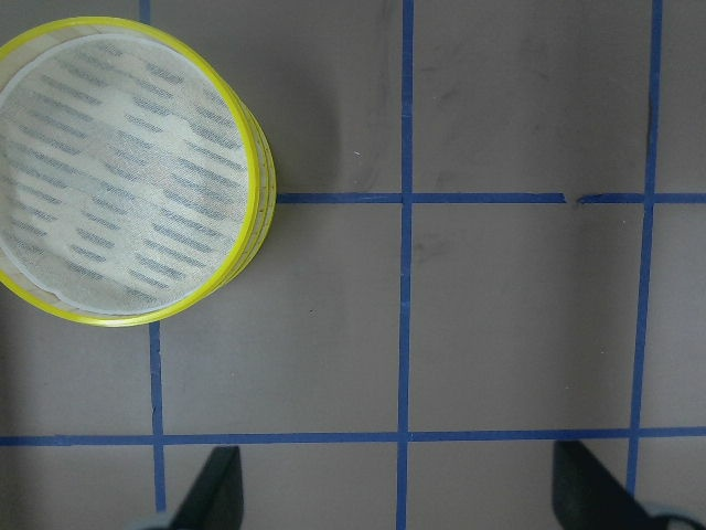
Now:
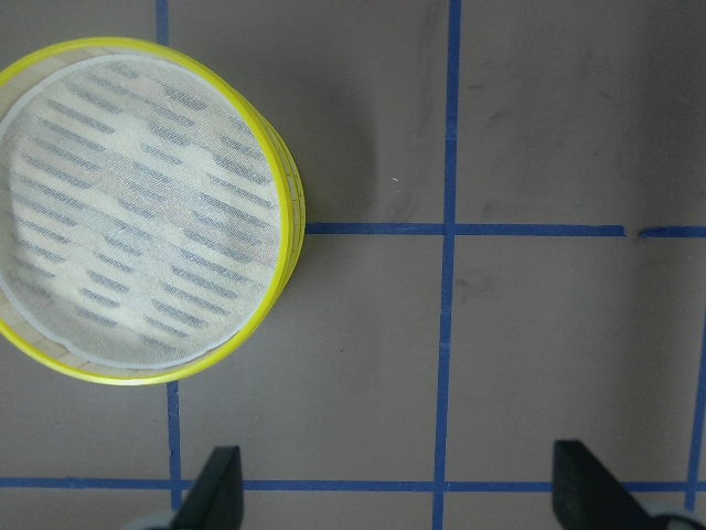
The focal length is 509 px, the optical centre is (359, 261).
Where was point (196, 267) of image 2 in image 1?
[175, 224]
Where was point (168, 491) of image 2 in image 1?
[150, 447]
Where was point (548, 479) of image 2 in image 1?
[503, 429]
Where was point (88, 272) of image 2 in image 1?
[77, 229]
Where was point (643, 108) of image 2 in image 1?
[577, 88]
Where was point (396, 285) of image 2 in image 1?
[360, 249]
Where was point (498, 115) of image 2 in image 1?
[448, 94]
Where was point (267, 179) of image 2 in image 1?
[238, 144]
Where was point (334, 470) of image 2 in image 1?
[306, 423]
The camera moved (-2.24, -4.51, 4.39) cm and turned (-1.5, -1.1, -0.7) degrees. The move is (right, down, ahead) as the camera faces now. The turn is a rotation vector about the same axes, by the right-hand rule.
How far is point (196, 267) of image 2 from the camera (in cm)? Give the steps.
Same point in image 1: (175, 224)
Lens distortion: small
With the camera's turn undone = (175, 224) rotated by (1.5, 1.1, 0.7) degrees = (186, 209)
Parallax in y = 209 - 267 = -58 px
Pixels from centre = 209 - 261 = -52 px
Depth = (focal length * move down - pixels from centre * move ahead) / parallax = (509 * (-4.51) - (-52) * 4.39) / (-58) = (-2295.59 - (-228.28)) / (-58) = -2067.31 / (-58) = 35.6 cm
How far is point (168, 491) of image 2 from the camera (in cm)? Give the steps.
Same point in image 1: (150, 447)
Lens distortion: small
With the camera's turn undone = (150, 447) rotated by (1.5, 1.1, 0.7) degrees = (161, 428)
Parallax in y = 428 - 491 = -63 px
Pixels from centre = 428 - 261 = 167 px
Depth = (focal length * move down - pixels from centre * move ahead) / parallax = (509 * (-4.51) - 167 * 4.39) / (-63) = (-2295.59 - 733.13) / (-63) = -3028.72 / (-63) = 48.1 cm
